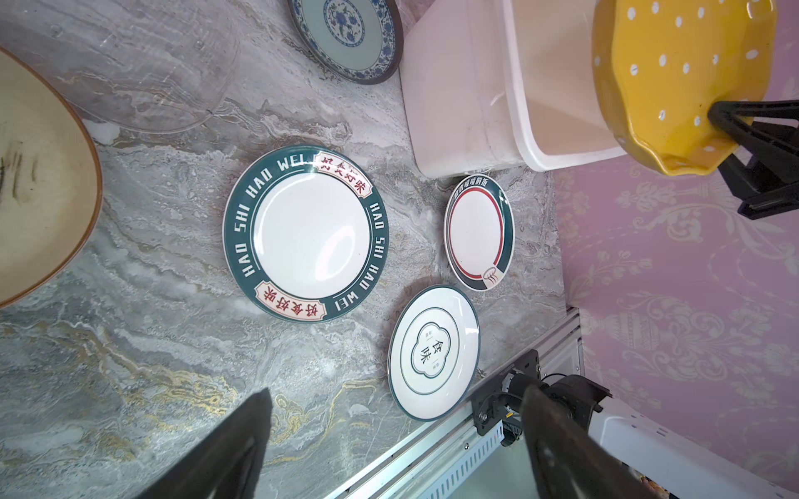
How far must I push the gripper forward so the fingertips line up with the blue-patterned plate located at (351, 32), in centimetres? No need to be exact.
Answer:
Approximately 36 cm
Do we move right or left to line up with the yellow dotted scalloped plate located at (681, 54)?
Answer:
Right
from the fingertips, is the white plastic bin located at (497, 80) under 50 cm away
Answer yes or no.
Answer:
Yes
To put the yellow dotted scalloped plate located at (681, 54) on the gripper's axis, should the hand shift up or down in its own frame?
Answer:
Up
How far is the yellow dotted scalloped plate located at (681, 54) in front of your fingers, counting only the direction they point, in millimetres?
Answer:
Approximately 206 mm
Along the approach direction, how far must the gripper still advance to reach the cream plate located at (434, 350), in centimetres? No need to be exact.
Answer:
Approximately 25 cm
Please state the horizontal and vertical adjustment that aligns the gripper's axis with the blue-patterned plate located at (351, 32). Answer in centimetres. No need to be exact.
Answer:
Left: 5 cm, up: 15 cm
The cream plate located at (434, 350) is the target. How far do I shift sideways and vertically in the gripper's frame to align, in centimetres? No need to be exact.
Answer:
Right: 6 cm, down: 23 cm
